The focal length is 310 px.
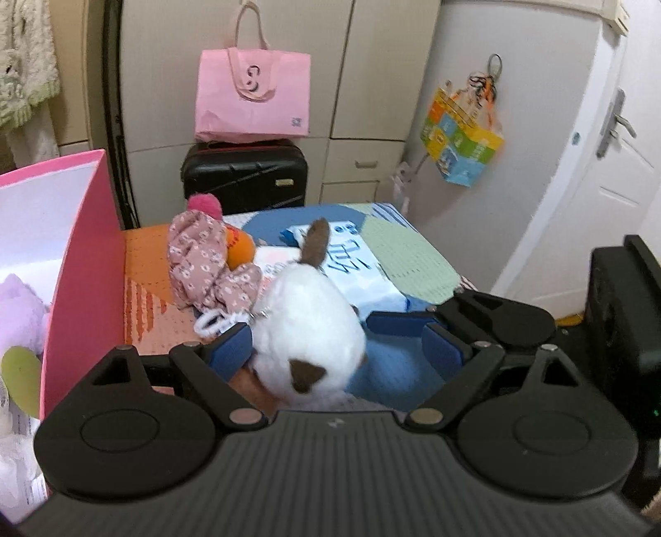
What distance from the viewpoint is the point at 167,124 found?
30.59 inches

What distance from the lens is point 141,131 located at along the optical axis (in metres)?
0.75

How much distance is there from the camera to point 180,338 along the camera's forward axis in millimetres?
209

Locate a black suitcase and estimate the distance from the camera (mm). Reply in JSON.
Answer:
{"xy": [246, 174], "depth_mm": 770}

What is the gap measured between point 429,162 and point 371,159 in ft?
0.77

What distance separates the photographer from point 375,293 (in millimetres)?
252

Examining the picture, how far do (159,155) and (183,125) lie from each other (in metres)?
0.12

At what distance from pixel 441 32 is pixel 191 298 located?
1.22 metres

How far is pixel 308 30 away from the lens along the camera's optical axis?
75.7 cm

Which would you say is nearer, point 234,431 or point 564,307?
point 234,431

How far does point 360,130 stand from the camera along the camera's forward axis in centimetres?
107.5

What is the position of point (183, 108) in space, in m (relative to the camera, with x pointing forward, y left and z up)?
(0.767, 0.447, 0.434)

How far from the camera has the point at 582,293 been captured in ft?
3.66

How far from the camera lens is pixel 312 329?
161 millimetres

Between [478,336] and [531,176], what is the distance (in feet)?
2.36

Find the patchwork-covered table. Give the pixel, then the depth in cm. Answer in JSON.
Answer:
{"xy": [413, 256], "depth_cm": 33.8}

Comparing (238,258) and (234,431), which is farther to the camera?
(238,258)

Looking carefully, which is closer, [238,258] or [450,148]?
[238,258]

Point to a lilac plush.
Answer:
(17,314)

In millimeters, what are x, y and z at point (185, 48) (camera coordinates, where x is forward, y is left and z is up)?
(652, 418, 579)
